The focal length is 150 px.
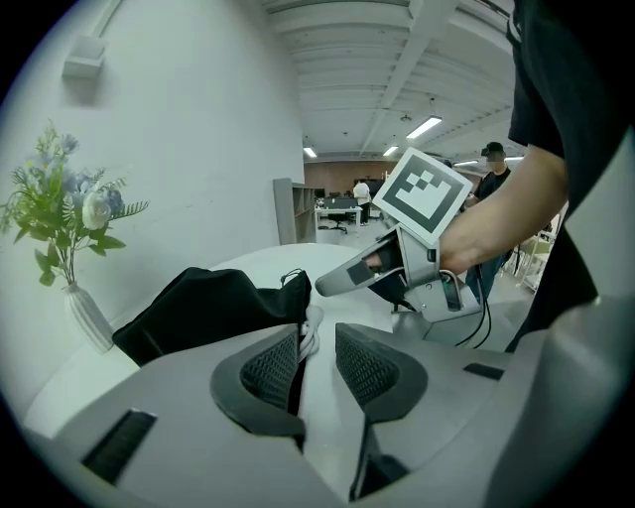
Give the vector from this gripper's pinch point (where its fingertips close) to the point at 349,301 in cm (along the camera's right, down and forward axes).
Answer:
(4.8, 3.4, 15.0)

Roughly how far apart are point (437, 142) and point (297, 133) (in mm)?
4490

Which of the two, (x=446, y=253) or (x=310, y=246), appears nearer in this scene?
(x=446, y=253)

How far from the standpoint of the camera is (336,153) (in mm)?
4372

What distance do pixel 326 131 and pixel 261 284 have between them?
4604mm

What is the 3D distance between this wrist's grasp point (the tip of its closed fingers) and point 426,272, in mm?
92

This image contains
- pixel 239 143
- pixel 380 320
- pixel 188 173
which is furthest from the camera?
pixel 239 143

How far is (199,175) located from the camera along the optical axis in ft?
1.35

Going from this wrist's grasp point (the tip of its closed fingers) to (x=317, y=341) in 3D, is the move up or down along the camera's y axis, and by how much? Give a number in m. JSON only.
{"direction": "down", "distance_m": 0.062}

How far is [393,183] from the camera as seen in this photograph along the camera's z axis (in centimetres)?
11.9

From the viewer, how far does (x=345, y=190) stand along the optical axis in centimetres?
474.8

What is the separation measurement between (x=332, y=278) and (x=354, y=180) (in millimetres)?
5297

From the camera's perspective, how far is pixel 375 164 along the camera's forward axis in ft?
14.88

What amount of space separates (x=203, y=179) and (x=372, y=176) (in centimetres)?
533.5

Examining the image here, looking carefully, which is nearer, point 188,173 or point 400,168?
point 400,168

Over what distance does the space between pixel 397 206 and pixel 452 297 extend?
0.11 metres

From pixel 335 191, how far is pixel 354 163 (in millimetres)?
1186

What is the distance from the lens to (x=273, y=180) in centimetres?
98.2

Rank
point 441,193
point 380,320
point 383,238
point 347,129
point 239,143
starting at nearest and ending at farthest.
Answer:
point 441,193 → point 383,238 → point 380,320 → point 239,143 → point 347,129

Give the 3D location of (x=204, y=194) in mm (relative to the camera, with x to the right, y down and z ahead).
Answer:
(-411, -210, 448)

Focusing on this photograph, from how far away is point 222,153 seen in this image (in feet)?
1.63

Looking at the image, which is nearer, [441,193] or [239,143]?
[441,193]

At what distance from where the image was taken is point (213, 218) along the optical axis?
503mm

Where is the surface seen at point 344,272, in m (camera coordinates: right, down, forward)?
(0.028, 0.021, 0.160)

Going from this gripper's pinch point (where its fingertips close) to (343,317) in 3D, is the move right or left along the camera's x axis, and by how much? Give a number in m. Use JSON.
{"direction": "right", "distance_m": 0.032}

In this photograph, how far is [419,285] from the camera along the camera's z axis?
4.95 inches

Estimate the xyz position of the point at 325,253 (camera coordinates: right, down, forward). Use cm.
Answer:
(2.4, 0.2, 47.3)
